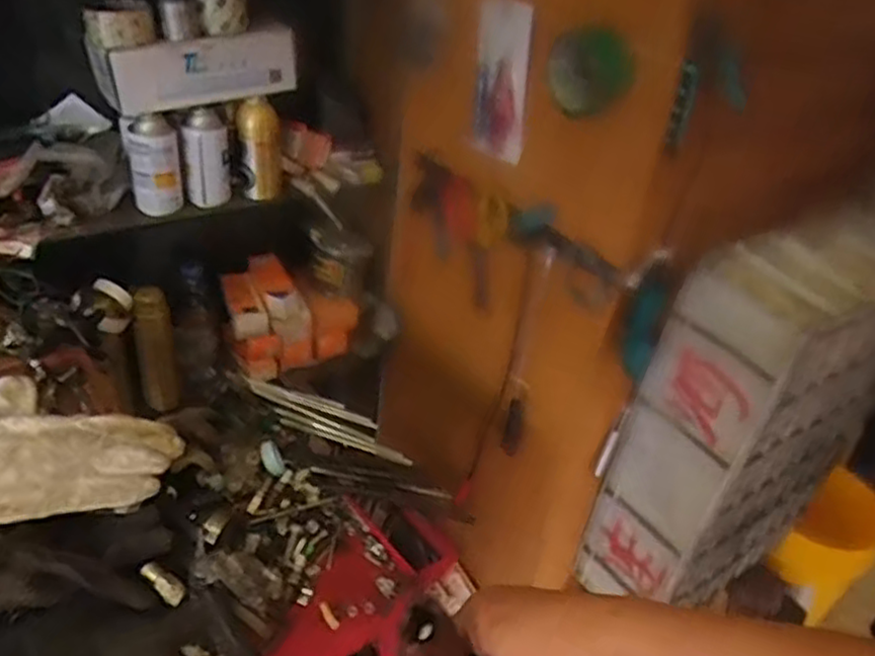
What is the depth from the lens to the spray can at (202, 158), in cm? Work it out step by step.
Edges: (202, 107), (209, 209)
True size parallel to the image plane ≈ 14.4 cm
Size in pixels = sqrt((209 - 202)^2 + (209 - 107)^2) = 102 px
Focal length ≈ 710 px
Depth = focal length * true size / size in pixels = 710 * 14.4 / 102 = 100.2 cm
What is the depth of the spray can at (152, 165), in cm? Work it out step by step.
Edges: (145, 114), (163, 216)
True size parallel to the image plane ≈ 14.1 cm
Size in pixels = sqrt((163 - 145)^2 + (216 - 114)^2) = 104 px
Depth = focal length * true size / size in pixels = 710 * 14.1 / 104 = 96.3 cm
